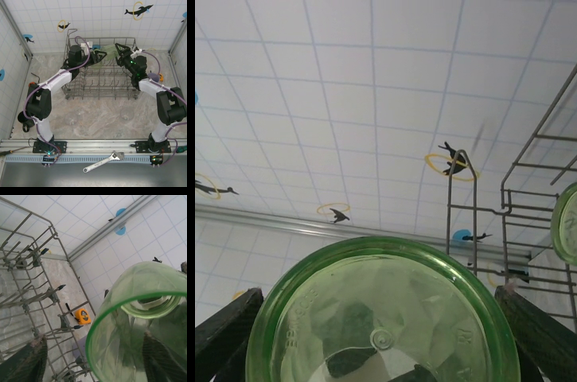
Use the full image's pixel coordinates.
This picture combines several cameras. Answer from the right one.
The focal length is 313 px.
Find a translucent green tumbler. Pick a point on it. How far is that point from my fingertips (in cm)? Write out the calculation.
Where the fingertips would meet: at (379, 305), depth ≈ 9.5 cm
Translucent green tumbler: at (381, 314), depth ≈ 8.5 cm
Forward = object depth - fingertip depth = 8.5 - 9.5 = -1.0 cm
Right of the fingertips ≈ 0.0 cm
Down from the fingertips ≈ -0.1 cm
Distance = √(forward² + right² + down²) = √((-1.0)² + 0.0² + (-0.1)²) = 1.0 cm
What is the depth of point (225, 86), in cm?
46.9
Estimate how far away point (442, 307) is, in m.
0.08
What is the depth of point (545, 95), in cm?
38.3
